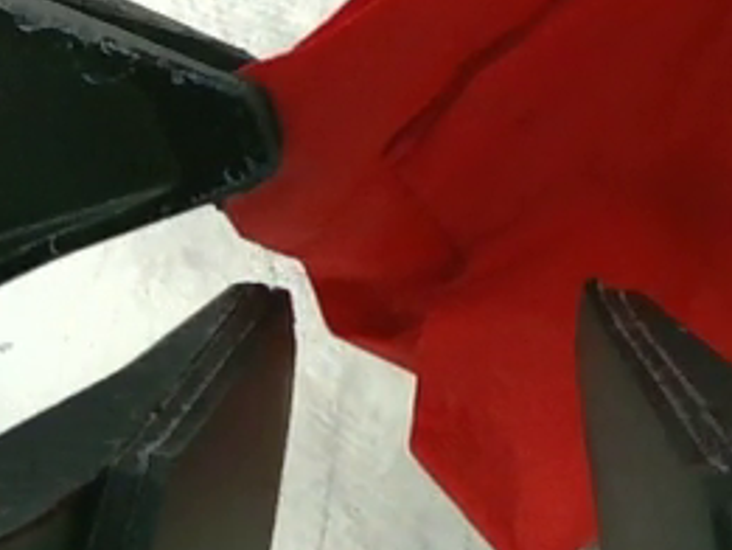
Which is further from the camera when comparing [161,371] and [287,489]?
[287,489]

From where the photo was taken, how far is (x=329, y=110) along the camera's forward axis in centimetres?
14.0

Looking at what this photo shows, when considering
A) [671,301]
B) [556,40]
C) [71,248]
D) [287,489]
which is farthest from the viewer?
[287,489]

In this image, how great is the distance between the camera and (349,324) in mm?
220

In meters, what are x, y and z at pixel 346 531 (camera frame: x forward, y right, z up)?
(0.280, -0.004, -0.062)

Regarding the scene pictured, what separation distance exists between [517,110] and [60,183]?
0.081m

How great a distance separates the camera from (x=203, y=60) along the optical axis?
0.427 feet

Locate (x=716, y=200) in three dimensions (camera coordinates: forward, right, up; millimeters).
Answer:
(188, 61, 13)

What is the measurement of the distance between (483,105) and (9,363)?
0.325 meters

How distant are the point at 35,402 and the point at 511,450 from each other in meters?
0.270

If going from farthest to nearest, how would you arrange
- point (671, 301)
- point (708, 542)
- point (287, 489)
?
1. point (287, 489)
2. point (671, 301)
3. point (708, 542)

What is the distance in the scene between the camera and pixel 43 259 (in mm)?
134

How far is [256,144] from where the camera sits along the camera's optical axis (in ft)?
0.430

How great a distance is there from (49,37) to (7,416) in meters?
0.357

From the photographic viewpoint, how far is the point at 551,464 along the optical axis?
0.205 meters

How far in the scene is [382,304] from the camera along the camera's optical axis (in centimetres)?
21.5

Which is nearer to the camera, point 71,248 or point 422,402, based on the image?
point 71,248

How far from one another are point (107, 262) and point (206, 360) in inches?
11.33

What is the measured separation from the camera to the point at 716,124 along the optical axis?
0.185m

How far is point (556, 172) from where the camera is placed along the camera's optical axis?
0.196m

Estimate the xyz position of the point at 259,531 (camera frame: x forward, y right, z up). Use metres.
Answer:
(0.134, -0.012, -0.030)

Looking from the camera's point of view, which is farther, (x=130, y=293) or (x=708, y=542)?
(x=130, y=293)

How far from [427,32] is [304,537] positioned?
0.597 feet
